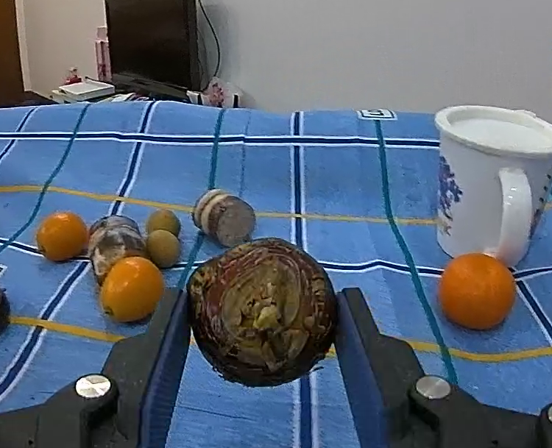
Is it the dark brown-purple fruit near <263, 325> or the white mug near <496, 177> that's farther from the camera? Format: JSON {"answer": "white mug"}
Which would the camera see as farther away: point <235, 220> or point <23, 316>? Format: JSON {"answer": "point <235, 220>"}
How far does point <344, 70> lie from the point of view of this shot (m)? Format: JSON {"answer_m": 1.417}
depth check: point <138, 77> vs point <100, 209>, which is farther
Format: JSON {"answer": "point <138, 77>"}
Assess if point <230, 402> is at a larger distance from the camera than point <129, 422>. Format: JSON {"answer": true}
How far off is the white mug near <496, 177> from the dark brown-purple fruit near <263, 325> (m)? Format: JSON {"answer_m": 0.215}
